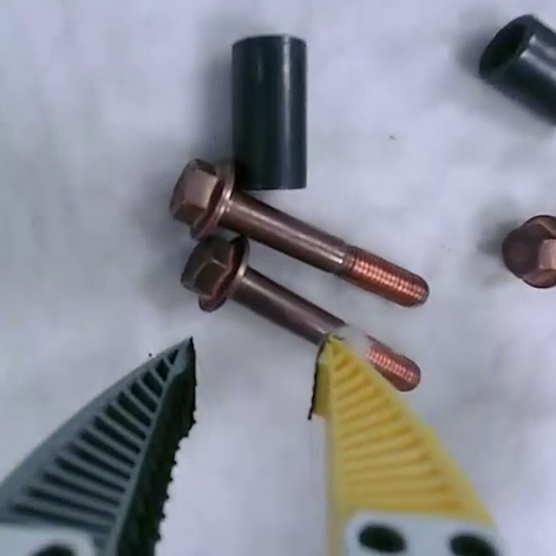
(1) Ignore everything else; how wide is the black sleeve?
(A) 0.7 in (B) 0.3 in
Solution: A
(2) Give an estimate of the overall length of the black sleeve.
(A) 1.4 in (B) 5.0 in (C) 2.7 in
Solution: A
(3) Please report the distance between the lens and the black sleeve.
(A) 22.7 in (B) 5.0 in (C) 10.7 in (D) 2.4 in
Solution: B
